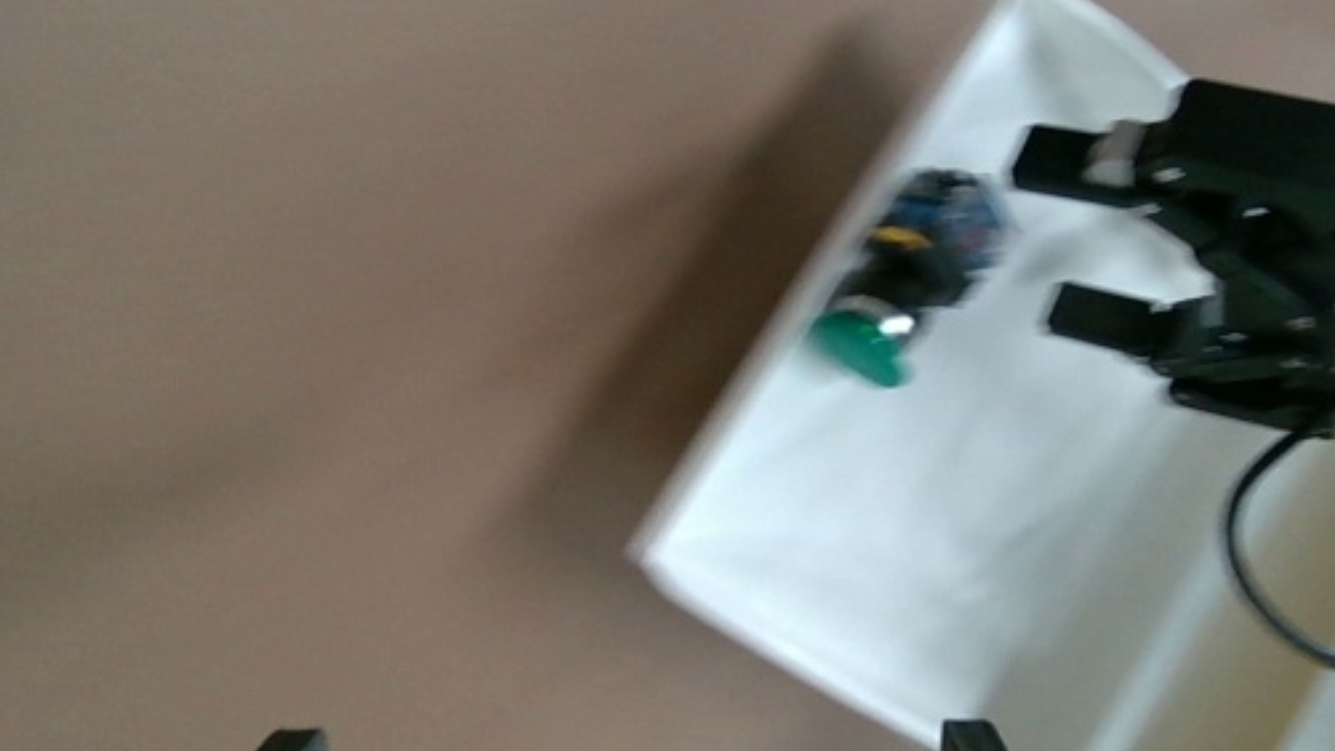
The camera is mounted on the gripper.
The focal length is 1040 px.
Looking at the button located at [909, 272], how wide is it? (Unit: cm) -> Best guess: 4.1cm.
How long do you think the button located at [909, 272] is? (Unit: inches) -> Best guess, 3.3in.
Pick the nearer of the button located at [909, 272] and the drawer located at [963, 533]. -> Should be the button.
